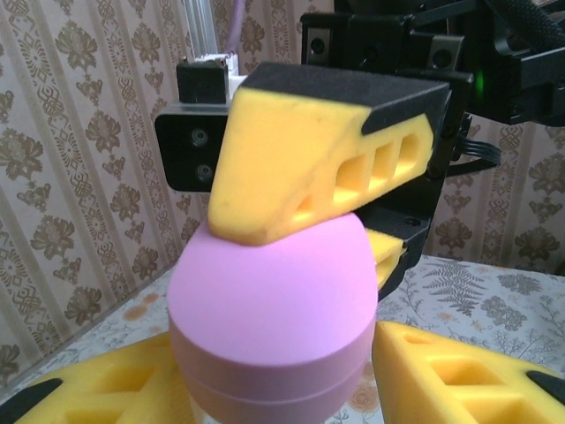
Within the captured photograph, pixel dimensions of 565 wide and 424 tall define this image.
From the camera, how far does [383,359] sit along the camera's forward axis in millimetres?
78

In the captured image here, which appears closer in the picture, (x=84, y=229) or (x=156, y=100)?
(x=84, y=229)

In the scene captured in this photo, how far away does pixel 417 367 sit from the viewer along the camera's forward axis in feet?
0.206

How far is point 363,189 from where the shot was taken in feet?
0.269

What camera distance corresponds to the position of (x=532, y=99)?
6.66 inches

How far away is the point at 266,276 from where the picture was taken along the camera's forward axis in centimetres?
6.4

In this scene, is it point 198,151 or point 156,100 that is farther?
point 156,100

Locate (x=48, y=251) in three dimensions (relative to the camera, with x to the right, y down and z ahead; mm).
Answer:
(-375, 61, 539)

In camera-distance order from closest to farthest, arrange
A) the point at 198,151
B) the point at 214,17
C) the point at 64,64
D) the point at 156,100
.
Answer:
the point at 198,151 < the point at 64,64 < the point at 156,100 < the point at 214,17

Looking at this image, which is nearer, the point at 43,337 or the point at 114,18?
the point at 43,337

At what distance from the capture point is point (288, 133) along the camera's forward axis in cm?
7.0

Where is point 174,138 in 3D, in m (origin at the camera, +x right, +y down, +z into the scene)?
(-0.052, -0.035, 0.160)

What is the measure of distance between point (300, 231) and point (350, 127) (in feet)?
0.079

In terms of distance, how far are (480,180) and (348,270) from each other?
2.182 feet

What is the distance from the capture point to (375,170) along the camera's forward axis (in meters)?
0.086

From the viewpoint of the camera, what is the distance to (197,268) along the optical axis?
0.067 m

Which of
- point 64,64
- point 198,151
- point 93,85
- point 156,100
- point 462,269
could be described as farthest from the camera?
point 156,100

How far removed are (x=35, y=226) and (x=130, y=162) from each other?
198 millimetres

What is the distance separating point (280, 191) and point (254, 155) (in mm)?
10

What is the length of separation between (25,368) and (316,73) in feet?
2.168

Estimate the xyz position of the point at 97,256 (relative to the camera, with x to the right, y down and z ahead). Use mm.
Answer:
(-339, 79, 615)

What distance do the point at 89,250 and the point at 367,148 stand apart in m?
0.643

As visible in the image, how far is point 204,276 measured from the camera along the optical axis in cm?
6.5
